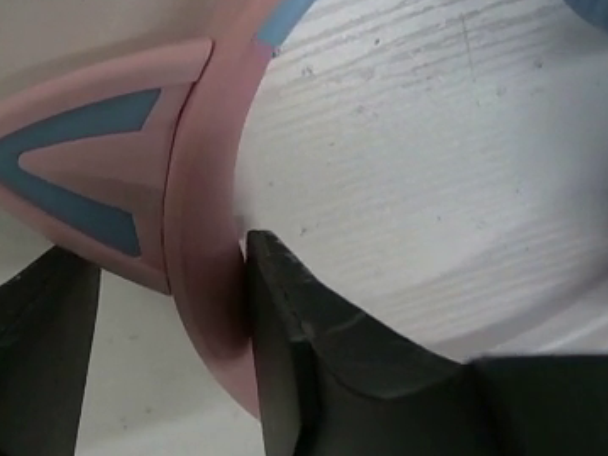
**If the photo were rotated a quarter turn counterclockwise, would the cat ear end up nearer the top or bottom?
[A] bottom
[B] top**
A

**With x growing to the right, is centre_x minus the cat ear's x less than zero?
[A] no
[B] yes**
A

